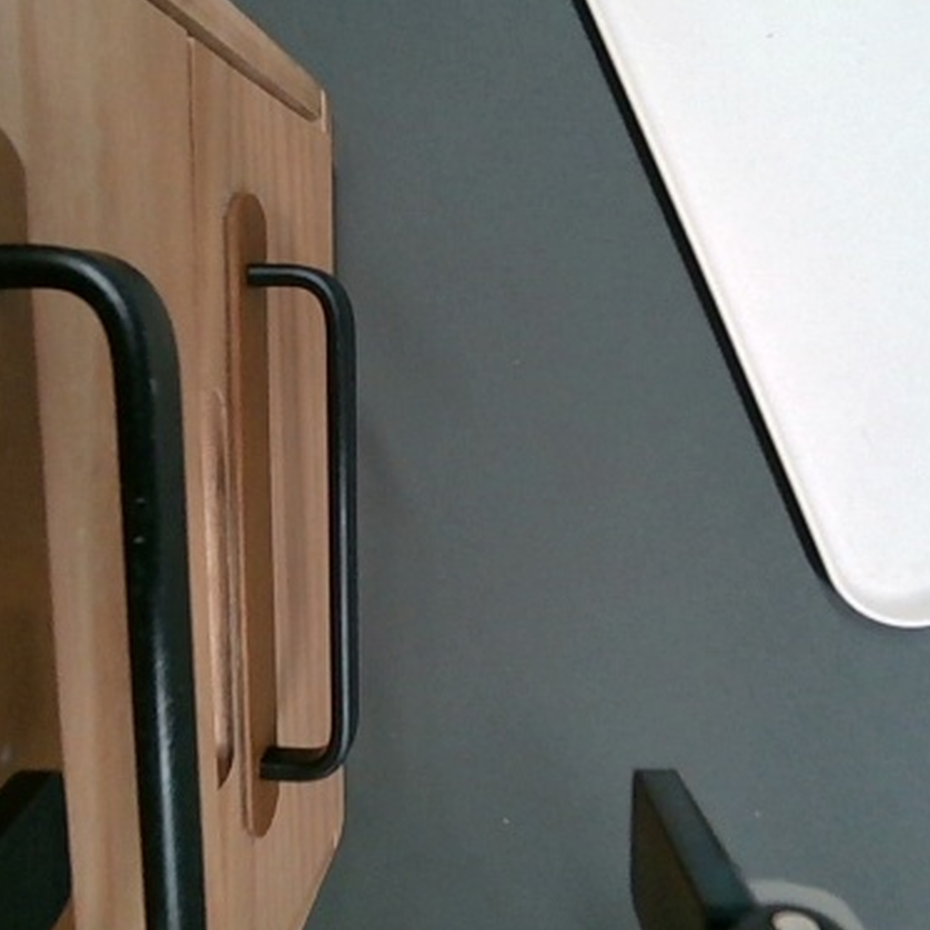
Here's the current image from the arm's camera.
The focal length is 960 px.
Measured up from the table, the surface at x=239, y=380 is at 14.7 cm.
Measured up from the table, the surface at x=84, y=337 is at 24.0 cm.
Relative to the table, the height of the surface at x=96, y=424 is 23.8 cm.
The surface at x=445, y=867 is 0.0 cm above the table.
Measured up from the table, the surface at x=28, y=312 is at 26.0 cm.
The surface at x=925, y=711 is 0.0 cm above the table.
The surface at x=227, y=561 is 15.7 cm above the table.
